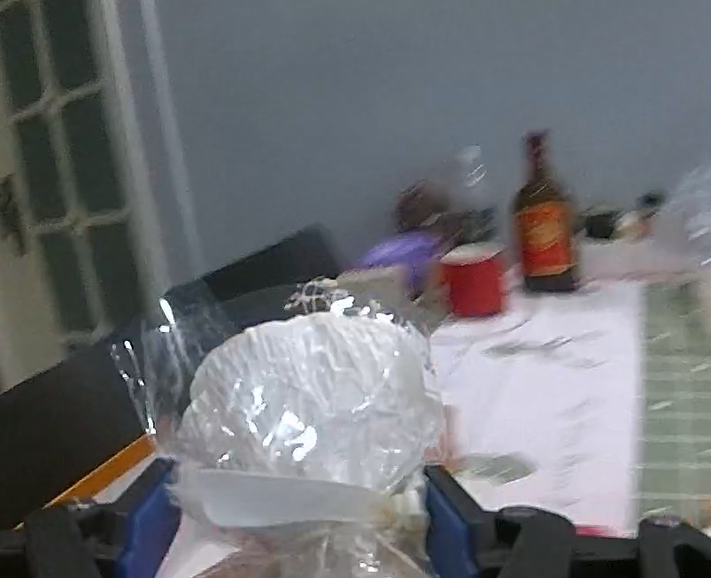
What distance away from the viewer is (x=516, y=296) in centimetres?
101.5

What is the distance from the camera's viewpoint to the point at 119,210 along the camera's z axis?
5.514ft

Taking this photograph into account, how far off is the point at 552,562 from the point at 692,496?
479mm

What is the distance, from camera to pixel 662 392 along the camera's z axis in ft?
2.118

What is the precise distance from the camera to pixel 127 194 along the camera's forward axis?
1510 millimetres

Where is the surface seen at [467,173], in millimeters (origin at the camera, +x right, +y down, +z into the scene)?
(198, -205, 1155)

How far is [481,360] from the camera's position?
31.73 inches

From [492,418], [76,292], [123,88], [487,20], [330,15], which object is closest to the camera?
[492,418]

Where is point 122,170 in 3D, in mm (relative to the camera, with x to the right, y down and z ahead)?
(-550, -288, 1502)

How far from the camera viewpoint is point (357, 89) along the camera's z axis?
121.8 centimetres

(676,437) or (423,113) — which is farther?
(423,113)

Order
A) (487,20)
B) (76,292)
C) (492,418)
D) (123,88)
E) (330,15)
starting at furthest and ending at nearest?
(76,292)
(123,88)
(330,15)
(487,20)
(492,418)

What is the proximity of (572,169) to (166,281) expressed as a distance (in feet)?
3.084

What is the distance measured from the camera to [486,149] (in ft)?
3.808

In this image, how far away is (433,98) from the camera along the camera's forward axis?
3.842ft

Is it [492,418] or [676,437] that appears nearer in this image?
[676,437]

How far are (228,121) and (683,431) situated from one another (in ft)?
3.546

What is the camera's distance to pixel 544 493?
517mm

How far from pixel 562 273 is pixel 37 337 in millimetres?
1667

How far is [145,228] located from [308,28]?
1.990ft

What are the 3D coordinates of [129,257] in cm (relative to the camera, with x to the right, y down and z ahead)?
(-60.2, -8.9, 171.0)
